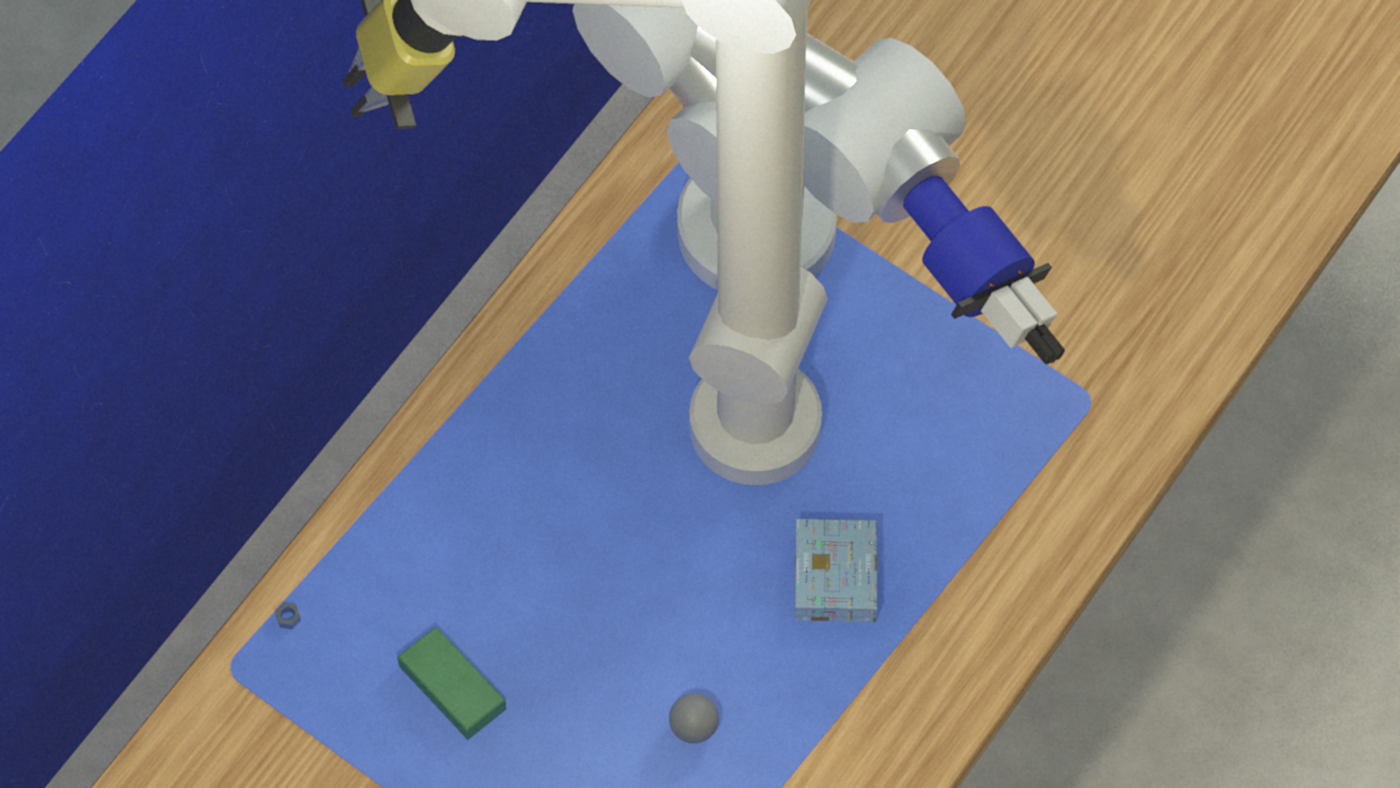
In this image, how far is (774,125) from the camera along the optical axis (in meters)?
3.12

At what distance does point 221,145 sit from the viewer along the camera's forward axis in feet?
12.20

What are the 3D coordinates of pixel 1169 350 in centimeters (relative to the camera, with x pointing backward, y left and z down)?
(-366.7, -42.1, -3.9)

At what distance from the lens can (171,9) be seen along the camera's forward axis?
3.48 m

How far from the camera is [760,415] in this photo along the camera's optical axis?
11.591 ft

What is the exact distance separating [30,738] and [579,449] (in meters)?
0.78

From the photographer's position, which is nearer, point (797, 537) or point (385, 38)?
point (385, 38)

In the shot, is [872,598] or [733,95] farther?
[872,598]

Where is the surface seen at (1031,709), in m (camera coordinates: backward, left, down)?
(-4.218, -0.342, 0.325)

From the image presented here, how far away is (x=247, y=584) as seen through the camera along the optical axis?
428.3cm

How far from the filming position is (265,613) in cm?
354.0

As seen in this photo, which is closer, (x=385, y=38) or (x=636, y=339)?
(x=385, y=38)

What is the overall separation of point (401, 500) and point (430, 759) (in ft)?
0.82

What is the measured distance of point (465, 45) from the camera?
410.8cm

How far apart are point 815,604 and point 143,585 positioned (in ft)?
2.93

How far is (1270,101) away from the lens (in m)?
3.79

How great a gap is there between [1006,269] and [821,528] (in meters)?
0.29
